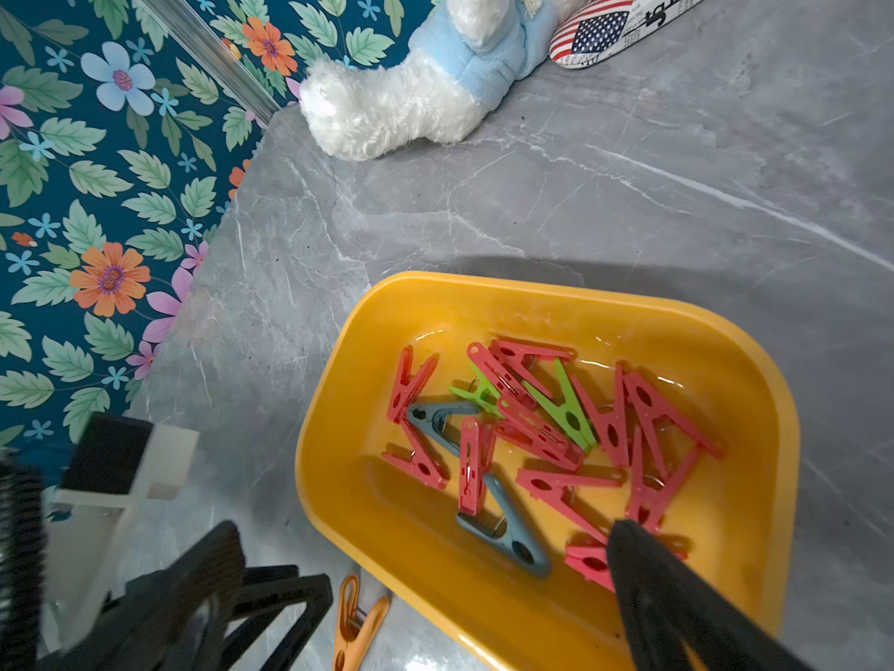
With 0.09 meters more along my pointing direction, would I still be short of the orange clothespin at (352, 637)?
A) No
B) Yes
A
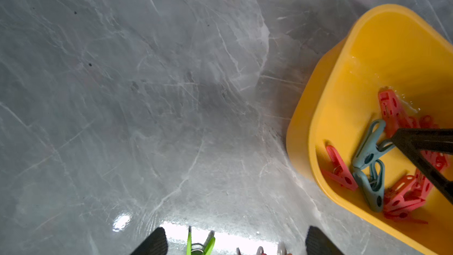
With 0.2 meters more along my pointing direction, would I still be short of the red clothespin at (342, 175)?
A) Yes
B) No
B
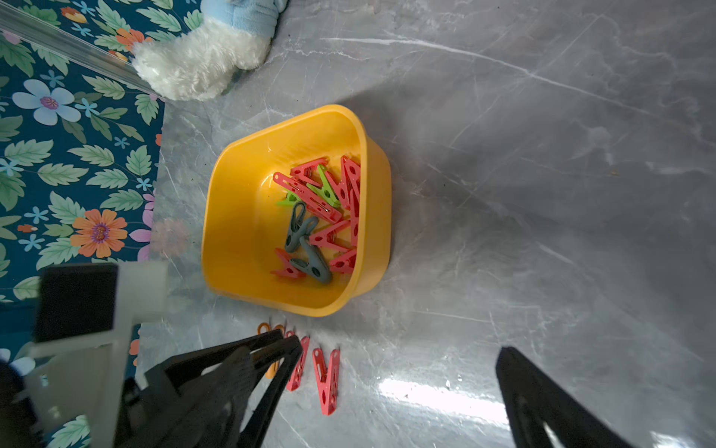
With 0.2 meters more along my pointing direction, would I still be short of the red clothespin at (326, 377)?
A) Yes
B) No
B
